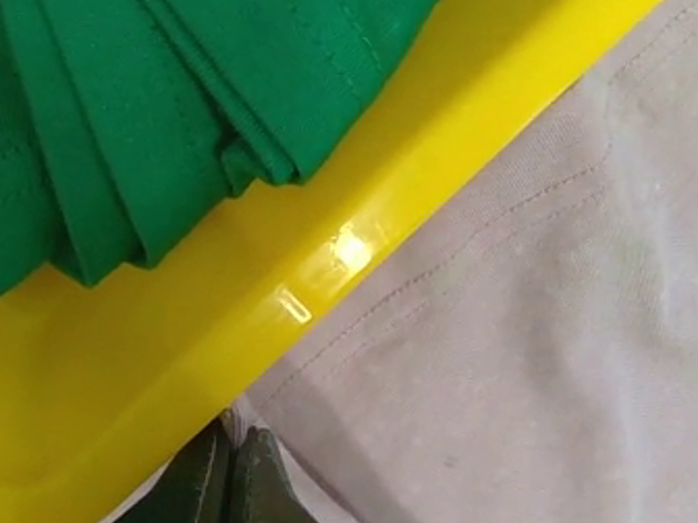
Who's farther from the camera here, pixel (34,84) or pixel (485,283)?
pixel (485,283)

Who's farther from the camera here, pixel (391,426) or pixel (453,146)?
pixel (391,426)

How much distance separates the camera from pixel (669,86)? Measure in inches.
8.3 inches

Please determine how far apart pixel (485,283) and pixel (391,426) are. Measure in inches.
1.7 inches

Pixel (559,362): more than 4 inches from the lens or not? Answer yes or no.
yes

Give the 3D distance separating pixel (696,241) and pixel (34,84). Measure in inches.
7.0 inches

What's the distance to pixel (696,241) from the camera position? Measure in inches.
9.0 inches

